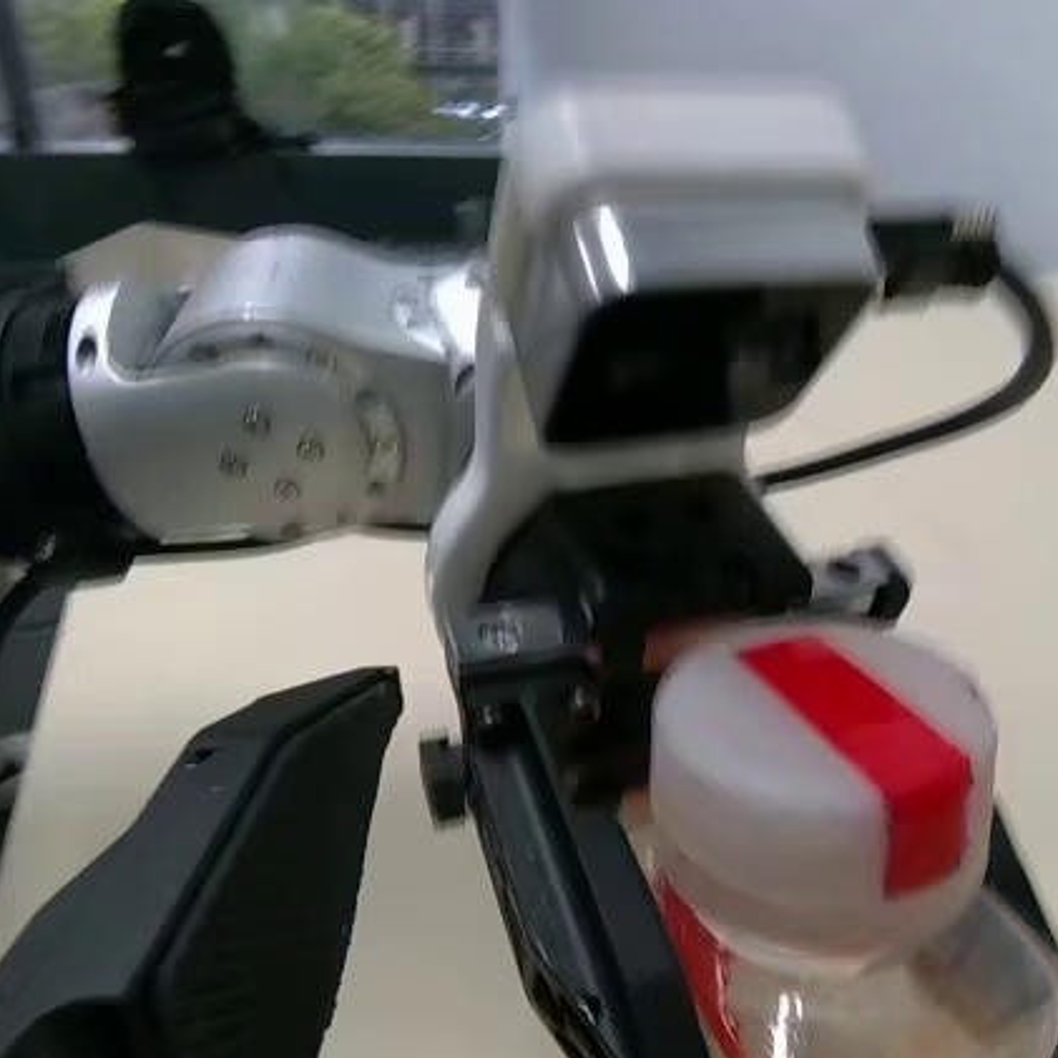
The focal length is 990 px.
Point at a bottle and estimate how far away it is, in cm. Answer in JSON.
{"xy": [762, 868], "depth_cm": 9.4}
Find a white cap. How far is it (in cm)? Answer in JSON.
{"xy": [823, 752], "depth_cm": 9.6}
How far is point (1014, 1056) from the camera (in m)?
0.11
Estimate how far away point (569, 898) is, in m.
0.12
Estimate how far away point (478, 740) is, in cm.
14.2
